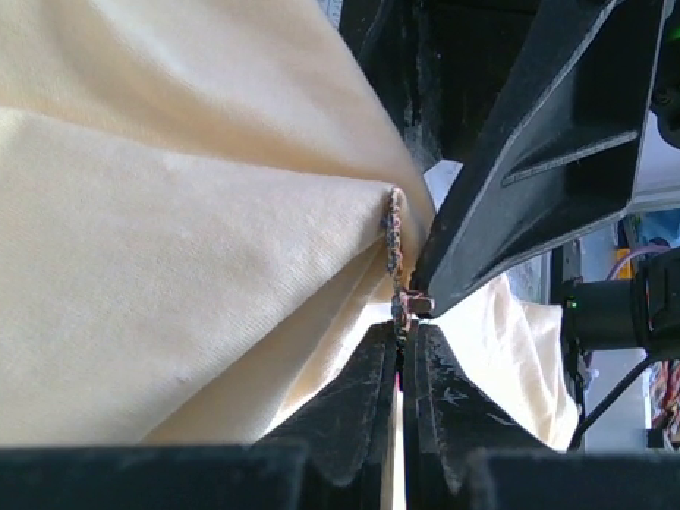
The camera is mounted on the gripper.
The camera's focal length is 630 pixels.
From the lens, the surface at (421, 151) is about 7.5 inches away.
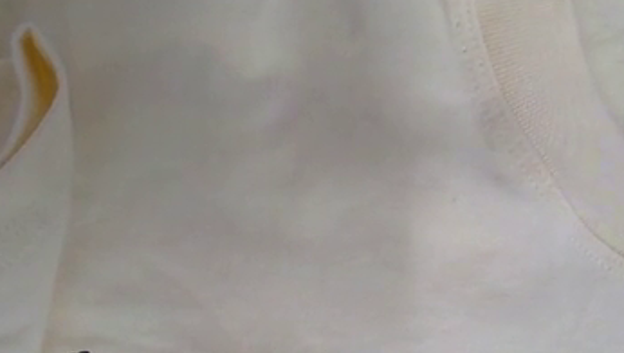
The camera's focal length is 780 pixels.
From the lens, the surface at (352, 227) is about 8.5 inches away.
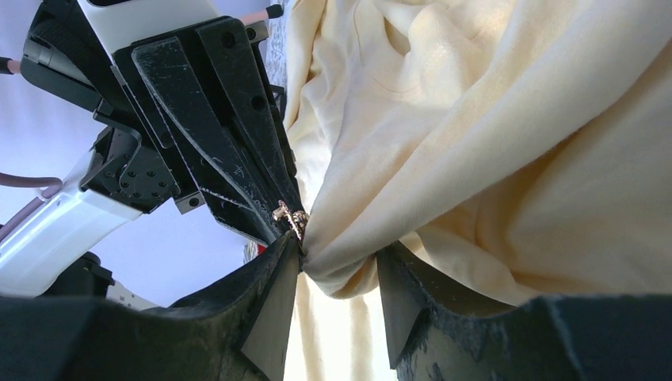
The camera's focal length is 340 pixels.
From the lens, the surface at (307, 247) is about 5.7 inches away.
